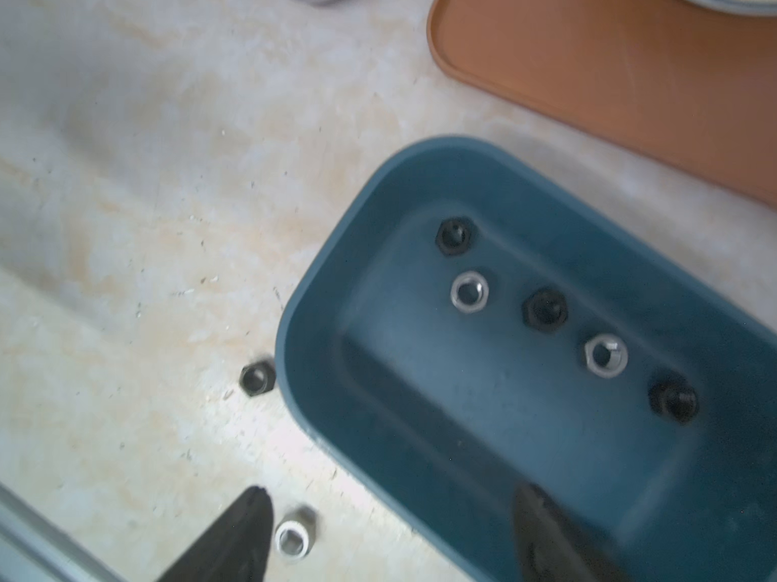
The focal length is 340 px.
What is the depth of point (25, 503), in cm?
26.1
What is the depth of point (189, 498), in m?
0.24
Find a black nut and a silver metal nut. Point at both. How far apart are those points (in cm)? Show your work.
Black nut: at (543, 308), depth ≈ 21.3 cm
Silver metal nut: at (608, 368), depth ≈ 20.7 cm
Difference across the image ≈ 4.9 cm
Depth difference = 21.3 - 20.7 = 0.6 cm
Total distance = √(difference across the image² + depth difference²) = √(4.9² + 0.6²) = 4.9 cm
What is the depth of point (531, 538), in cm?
8.0
